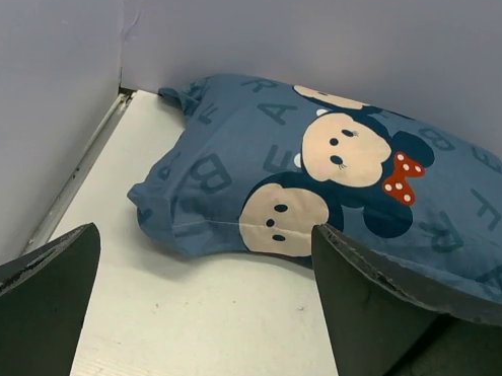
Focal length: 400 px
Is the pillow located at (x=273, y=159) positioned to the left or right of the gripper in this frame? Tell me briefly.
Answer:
Right, as far as I can tell.
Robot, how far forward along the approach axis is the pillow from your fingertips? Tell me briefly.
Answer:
Still 30.8 cm.
